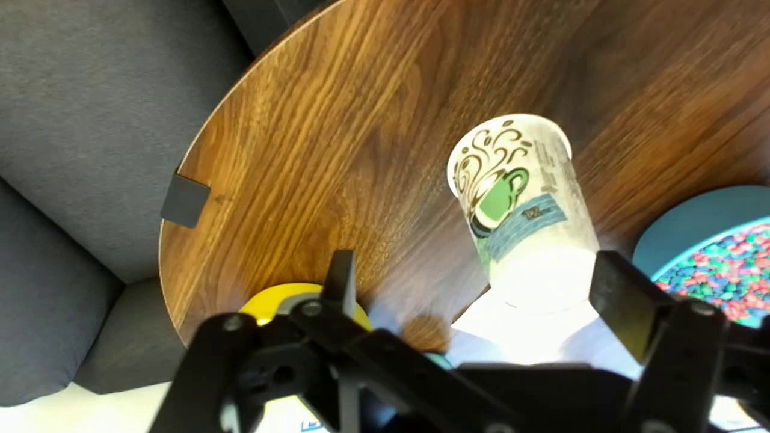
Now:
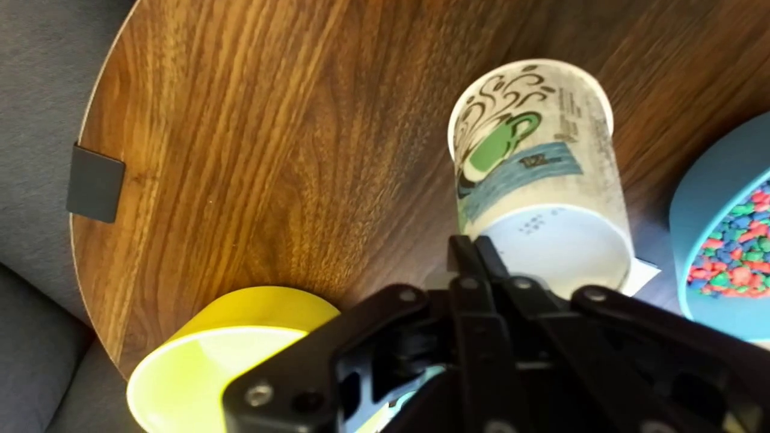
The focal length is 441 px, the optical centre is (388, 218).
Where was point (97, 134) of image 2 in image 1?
[193, 167]
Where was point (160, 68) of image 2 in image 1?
[248, 126]
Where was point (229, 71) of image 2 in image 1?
[298, 132]
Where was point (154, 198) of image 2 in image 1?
[227, 213]
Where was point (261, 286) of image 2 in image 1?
[301, 282]
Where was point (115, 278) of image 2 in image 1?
[188, 267]
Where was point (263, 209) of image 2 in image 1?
[310, 227]
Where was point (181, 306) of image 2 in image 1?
[236, 291]
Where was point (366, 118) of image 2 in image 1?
[398, 170]
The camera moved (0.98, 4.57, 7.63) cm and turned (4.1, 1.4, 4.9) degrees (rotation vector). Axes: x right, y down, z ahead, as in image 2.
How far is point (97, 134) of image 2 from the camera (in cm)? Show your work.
In image 1: (193, 167)
Lens distortion: small
Corrected for the turn = (193, 167) rotated by (-4.1, -1.4, -4.9) degrees = (179, 216)
Parallax in x = 179 - 97 = 82 px
Pixels from centre = 179 - 388 = -209 px
Depth = (focal length × move right - pixels from centre × move ahead) / parallax = (441 × 0.98 - (-209) × 7.63) / 82 = (432.18 - (-1594.67)) / 82 = 2026.85 / 82 = 24.7 cm
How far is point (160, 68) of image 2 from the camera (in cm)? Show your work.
In image 1: (248, 126)
Lens distortion: small
Corrected for the turn = (248, 126) rotated by (-4.1, -1.4, -4.9) degrees = (232, 170)
Parallax in y = 170 - 68 = 102 px
Pixels from centre = 170 - 218 = -48 px
Depth = (focal length × move down - pixels from centre × move ahead) / parallax = (441 × 4.57 - (-48) × 7.63) / 102 = (2015.37 - (-366.24)) / 102 = 2381.61 / 102 = 23.3 cm
